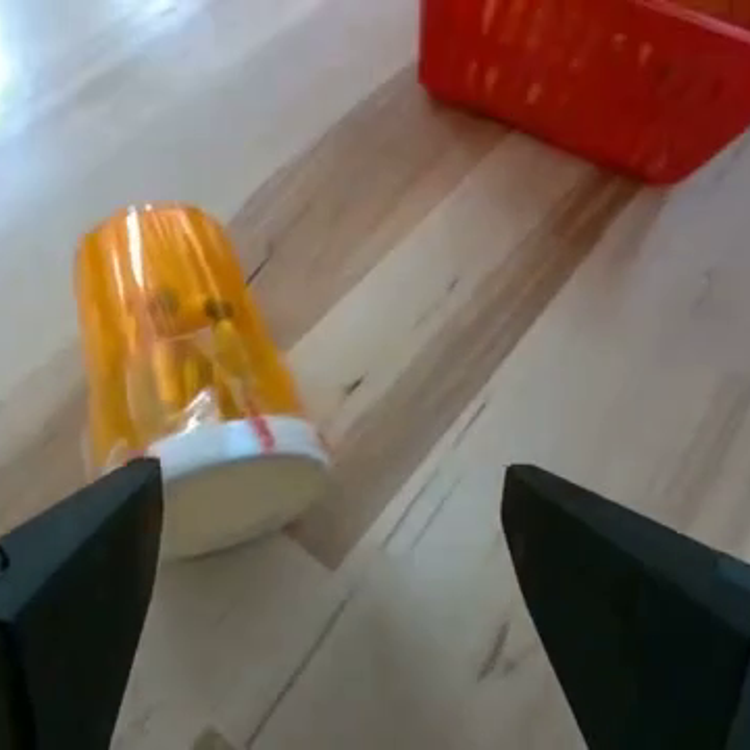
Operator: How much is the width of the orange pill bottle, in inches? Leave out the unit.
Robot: 1.6
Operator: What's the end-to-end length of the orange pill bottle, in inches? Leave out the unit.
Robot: 3.0
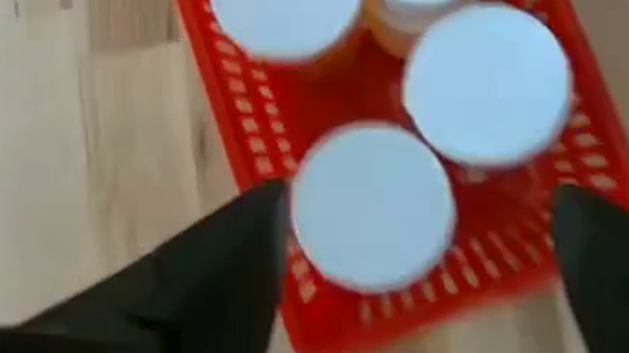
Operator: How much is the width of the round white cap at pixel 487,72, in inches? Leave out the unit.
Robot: 1.8
